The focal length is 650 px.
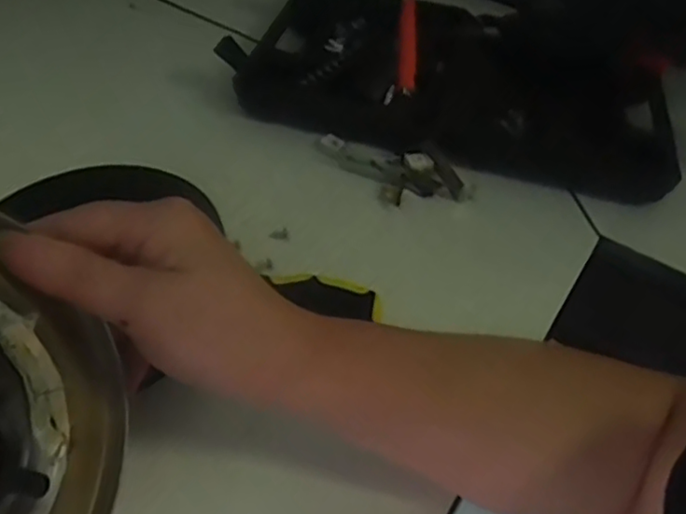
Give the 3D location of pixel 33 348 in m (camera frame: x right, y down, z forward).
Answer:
(-0.106, 0.031, 0.221)

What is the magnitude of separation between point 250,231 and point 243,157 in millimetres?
80

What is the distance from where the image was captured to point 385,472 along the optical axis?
0.309 metres

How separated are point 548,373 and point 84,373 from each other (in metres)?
0.207

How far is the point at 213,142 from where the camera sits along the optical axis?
501mm

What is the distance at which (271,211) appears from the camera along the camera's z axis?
0.438m

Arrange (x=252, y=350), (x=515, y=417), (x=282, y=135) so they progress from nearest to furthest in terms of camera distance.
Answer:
(x=252, y=350)
(x=515, y=417)
(x=282, y=135)

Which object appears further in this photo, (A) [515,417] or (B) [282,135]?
(B) [282,135]

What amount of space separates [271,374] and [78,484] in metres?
0.087

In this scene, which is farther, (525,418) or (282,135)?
(282,135)

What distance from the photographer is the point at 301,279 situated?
369 millimetres

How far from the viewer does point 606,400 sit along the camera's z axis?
1.026 feet

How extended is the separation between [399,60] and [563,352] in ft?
1.027

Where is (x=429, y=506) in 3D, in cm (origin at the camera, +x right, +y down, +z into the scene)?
(4.0, 11.5, 30.7)

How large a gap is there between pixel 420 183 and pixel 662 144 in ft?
0.621

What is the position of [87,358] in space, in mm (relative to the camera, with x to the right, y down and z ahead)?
(-100, 40, 253)

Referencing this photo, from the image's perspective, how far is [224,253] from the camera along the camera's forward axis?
24.0 centimetres

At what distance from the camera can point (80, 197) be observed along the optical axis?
1.276ft

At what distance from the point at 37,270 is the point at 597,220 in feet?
1.266

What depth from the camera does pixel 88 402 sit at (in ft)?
0.826

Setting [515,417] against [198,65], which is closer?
[515,417]

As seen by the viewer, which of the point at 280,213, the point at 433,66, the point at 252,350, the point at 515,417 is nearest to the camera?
the point at 252,350

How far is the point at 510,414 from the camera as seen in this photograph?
0.294 m
